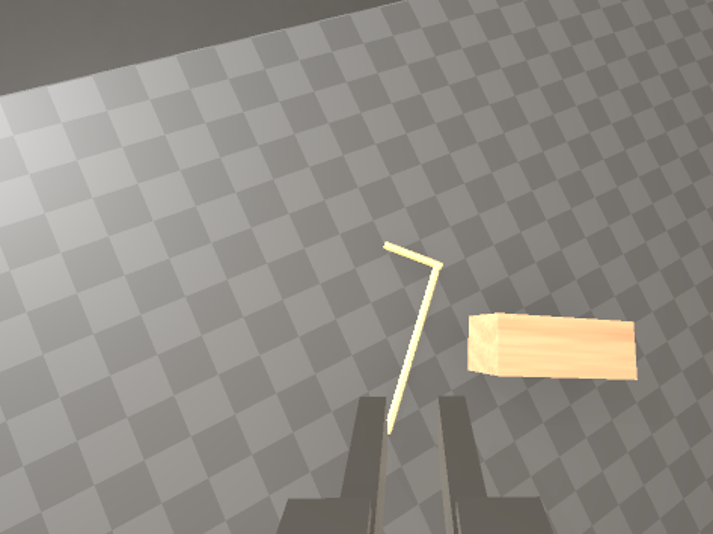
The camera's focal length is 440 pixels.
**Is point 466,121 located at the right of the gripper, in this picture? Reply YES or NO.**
YES

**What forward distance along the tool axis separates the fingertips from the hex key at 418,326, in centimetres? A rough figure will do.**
3 cm

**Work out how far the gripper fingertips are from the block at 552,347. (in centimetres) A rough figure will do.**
6 cm

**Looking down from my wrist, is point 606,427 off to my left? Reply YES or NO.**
NO

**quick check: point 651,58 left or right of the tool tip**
right

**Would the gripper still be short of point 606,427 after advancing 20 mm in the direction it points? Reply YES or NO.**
YES

